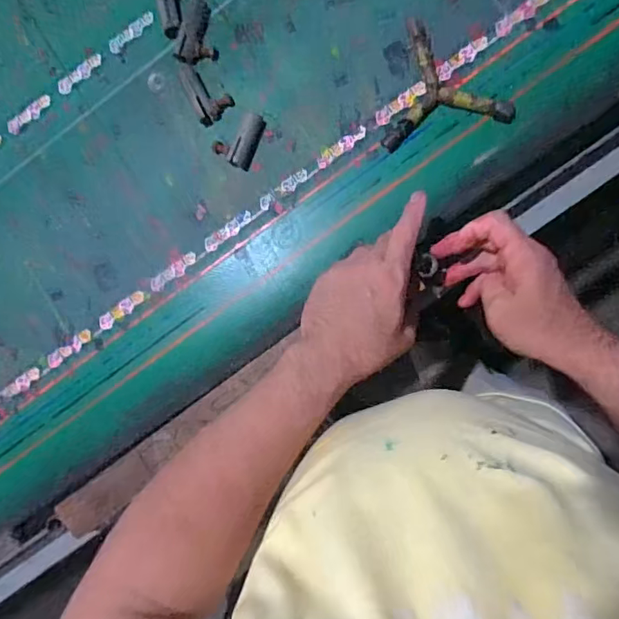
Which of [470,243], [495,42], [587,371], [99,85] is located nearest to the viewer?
[587,371]

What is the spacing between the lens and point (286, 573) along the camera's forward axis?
29.5 cm

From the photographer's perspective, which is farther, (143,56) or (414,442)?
(143,56)

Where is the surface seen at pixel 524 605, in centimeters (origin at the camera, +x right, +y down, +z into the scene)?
(9.6, 13.3, 22.9)

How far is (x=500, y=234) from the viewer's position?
0.426 metres

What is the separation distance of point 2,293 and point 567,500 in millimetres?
611

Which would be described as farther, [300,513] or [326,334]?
[326,334]

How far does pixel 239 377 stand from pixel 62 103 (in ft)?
1.274

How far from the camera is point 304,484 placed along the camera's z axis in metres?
0.360

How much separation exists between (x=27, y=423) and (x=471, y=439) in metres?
0.514

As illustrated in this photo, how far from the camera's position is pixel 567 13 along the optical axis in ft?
1.715

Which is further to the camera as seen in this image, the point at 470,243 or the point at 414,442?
the point at 470,243

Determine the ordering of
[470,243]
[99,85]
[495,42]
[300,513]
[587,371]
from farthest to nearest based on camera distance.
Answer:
1. [99,85]
2. [495,42]
3. [470,243]
4. [587,371]
5. [300,513]

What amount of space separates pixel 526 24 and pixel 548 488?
0.470m

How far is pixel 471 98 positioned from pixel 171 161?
330 mm

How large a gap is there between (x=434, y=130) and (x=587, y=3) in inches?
7.79

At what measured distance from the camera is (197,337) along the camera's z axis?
588mm

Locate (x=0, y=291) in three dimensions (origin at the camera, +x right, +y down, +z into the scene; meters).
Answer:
(-0.365, -0.022, 0.602)

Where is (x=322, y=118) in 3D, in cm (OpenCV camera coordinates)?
(1.4, -20.8, 55.5)

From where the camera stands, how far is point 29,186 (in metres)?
0.594

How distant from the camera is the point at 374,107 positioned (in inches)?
21.55

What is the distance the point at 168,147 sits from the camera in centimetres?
57.6

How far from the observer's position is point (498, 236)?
0.430 meters
